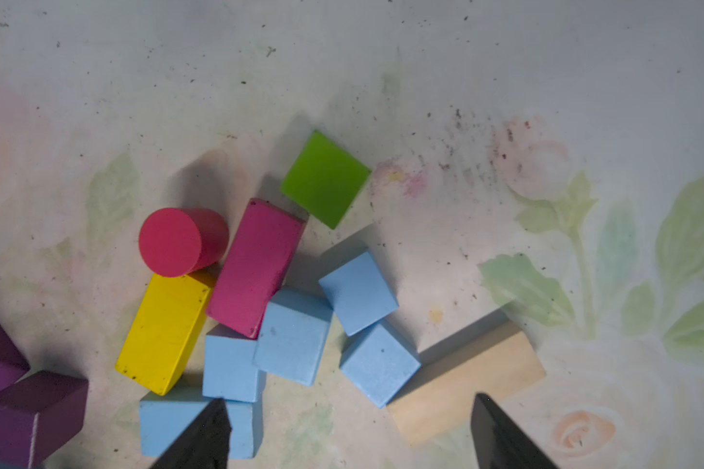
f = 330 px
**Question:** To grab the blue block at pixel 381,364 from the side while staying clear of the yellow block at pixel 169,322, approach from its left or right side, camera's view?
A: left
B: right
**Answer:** B

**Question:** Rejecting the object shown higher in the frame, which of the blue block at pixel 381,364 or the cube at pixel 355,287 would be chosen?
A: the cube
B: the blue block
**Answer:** B

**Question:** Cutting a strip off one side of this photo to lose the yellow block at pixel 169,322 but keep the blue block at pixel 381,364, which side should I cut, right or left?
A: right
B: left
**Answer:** B

